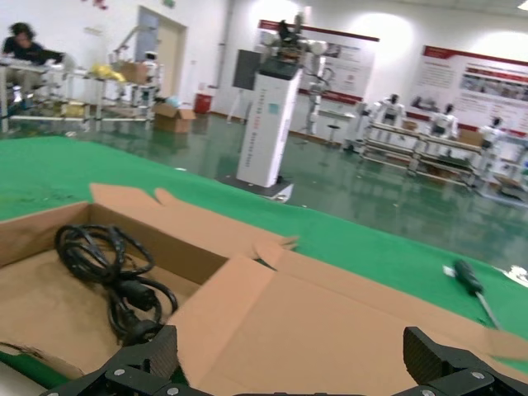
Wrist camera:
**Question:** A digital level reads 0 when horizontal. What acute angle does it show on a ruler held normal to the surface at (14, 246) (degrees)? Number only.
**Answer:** 5

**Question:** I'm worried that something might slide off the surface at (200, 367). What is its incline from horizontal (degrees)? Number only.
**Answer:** 23

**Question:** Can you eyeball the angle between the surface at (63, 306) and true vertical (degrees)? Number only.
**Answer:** 89

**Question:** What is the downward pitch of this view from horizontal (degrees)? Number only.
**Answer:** 18

